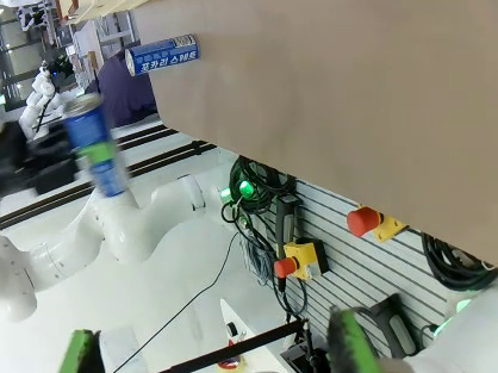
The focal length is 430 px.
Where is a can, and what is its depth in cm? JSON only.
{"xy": [179, 49], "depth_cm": 76.8}
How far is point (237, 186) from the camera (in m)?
1.07
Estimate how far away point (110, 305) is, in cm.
175.3
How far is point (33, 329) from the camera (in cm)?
164.2
